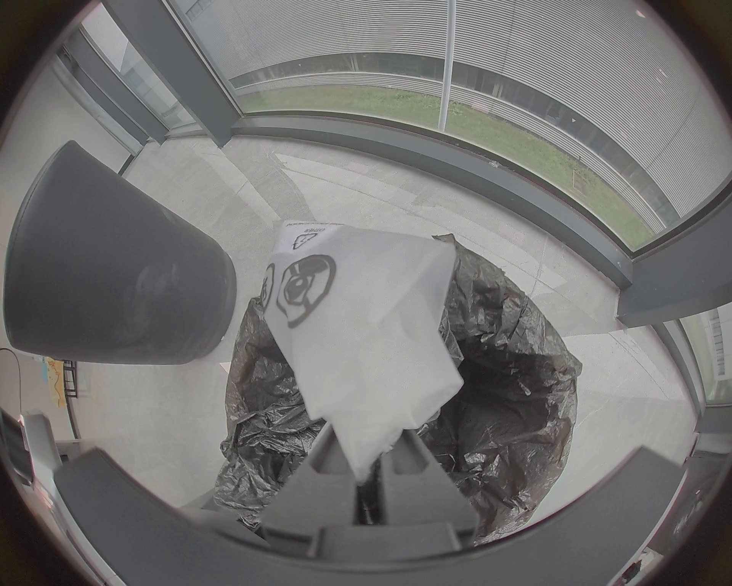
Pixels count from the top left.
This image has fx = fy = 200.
Depth reading at point (198,357)? 36.5 cm
Compute the depth of point (331,199) in camera coordinates. 42.7 cm
Estimate how far from the lens point (271,244) is. 43.2 cm
I need to know which is nearer the camera, point (489,292) or point (353,116). Point (489,292)
How far back from the lens is point (316,198)? 43.5 cm
Tell me the distance between the camera and point (508,163). 32.6 cm
